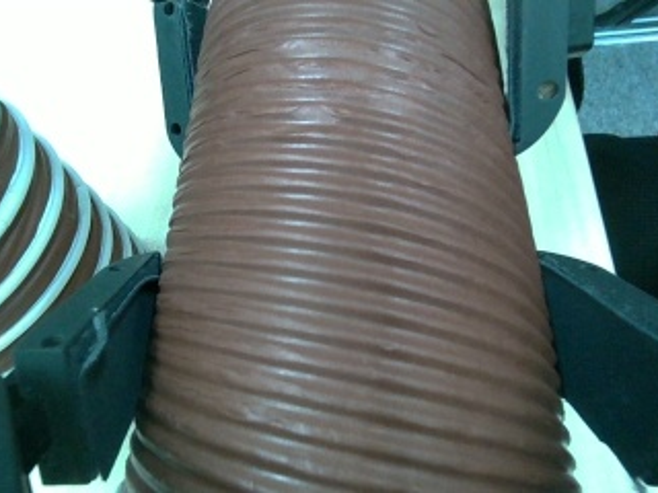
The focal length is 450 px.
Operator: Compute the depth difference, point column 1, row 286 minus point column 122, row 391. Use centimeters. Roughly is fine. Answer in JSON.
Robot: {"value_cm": 5}
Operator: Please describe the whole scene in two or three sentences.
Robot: A brown object with closely spaced ridges fills the middle of the view, with black gripper parts on both sides of it. At the left edge, part of another brown object with pale, raised bands is visible. Both are seen against a pale surface, and a grey area and a dark area appear at the right.
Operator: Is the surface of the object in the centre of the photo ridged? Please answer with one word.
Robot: Yes
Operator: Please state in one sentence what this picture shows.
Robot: The picture shows a brown, ribbed, rounded object between black gripper parts, with part of another brown object bearing pale bands at the left.
